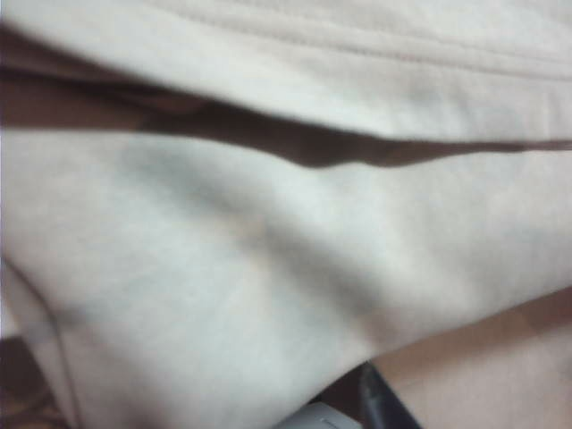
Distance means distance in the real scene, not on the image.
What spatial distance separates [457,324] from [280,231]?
68 millimetres

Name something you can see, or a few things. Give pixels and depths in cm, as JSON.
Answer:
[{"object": "T-shirt", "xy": [267, 251], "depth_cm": 9.1}]

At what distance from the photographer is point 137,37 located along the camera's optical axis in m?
0.066

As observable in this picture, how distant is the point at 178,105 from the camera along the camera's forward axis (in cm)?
7.5

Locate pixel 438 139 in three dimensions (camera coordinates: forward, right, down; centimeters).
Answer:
(10.6, 3.8, -2.0)

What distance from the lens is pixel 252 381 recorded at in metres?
0.087

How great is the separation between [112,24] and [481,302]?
12.2cm

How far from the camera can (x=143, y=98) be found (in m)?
0.072

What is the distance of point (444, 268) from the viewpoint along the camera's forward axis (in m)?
0.118

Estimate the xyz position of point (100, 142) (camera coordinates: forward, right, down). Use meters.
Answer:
(0.071, -0.033, -0.013)

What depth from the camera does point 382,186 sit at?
0.357 feet

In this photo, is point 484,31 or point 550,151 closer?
point 484,31

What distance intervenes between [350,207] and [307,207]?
0.046 ft

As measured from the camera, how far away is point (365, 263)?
0.329ft

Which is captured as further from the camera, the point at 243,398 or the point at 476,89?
the point at 476,89

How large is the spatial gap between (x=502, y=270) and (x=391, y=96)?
7.1 centimetres

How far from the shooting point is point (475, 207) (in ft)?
0.405

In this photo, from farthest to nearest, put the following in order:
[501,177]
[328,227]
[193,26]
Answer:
[501,177] > [328,227] > [193,26]
